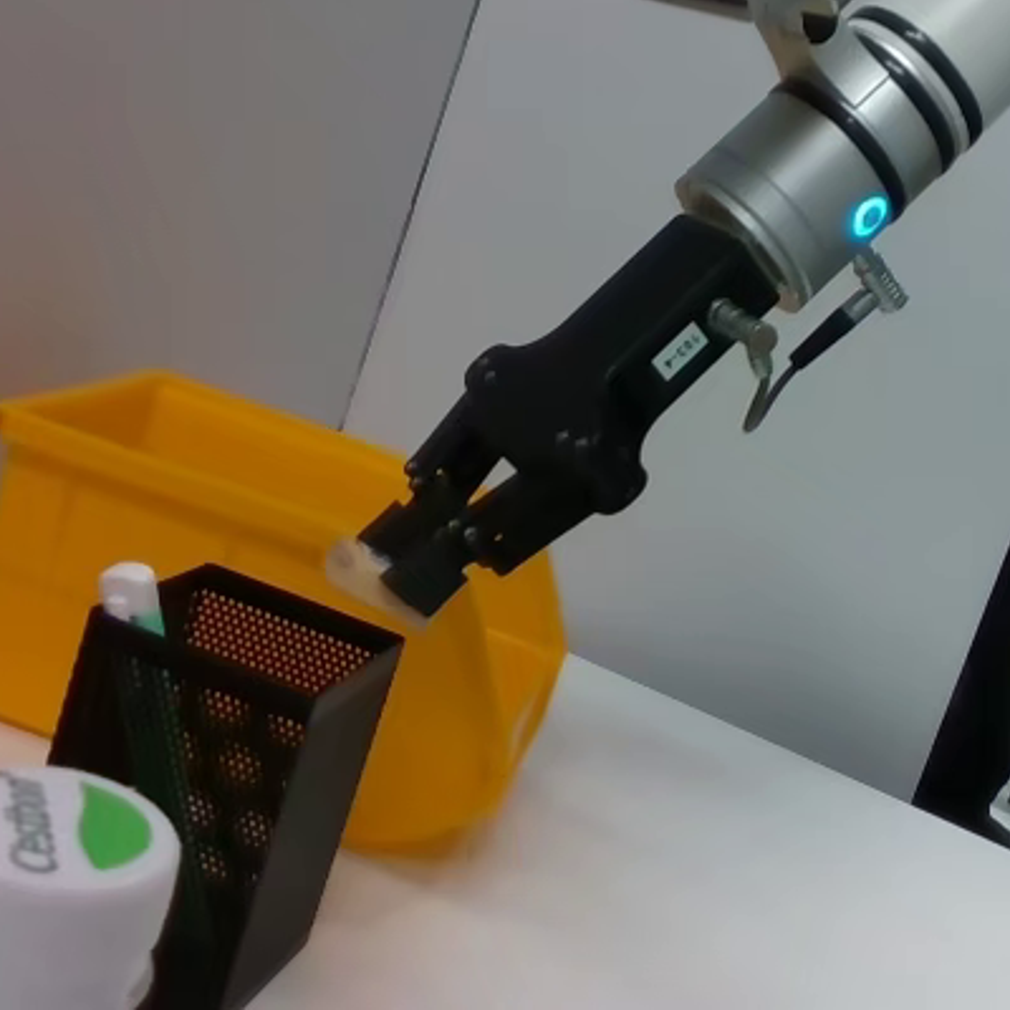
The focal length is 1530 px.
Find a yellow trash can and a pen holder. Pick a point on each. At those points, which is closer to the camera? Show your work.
Yellow trash can: at (155, 468), depth ≈ 55.0 cm
Pen holder: at (238, 718), depth ≈ 42.9 cm
Depths: 42.9 < 55.0
Closer: pen holder
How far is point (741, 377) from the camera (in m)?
0.891
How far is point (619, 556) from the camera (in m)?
0.913
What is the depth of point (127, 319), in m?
0.698
